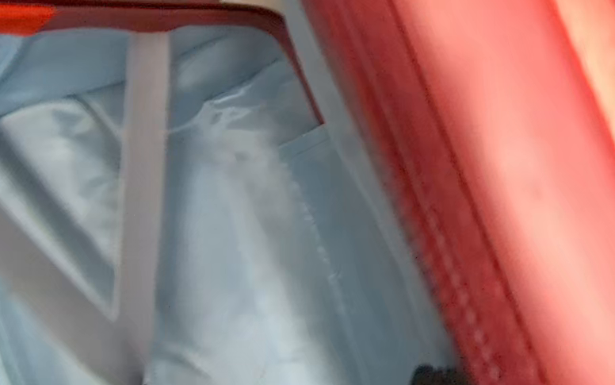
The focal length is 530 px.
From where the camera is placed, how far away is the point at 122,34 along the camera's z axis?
1.087 feet

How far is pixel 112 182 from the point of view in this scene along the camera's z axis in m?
0.40

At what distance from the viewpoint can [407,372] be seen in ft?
1.57

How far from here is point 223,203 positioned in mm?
442

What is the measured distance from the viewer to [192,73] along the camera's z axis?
1.320ft

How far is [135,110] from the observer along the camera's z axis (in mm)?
326
